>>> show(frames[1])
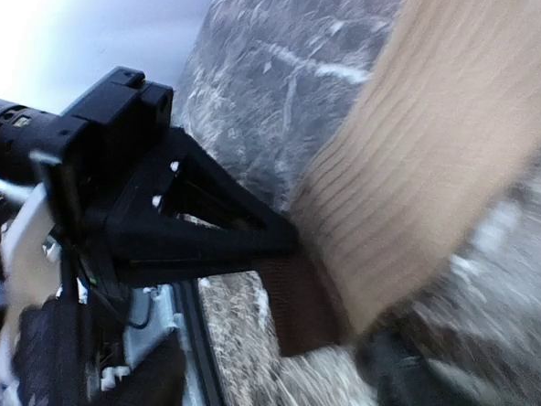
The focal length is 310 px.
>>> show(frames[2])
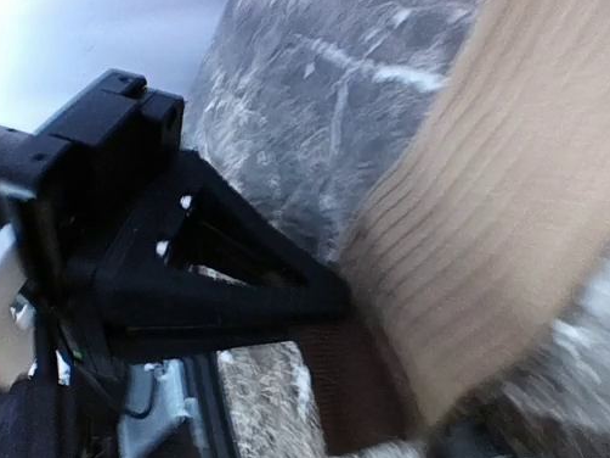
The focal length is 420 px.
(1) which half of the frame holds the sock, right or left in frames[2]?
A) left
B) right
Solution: B)
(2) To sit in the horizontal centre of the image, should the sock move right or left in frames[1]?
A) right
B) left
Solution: B)
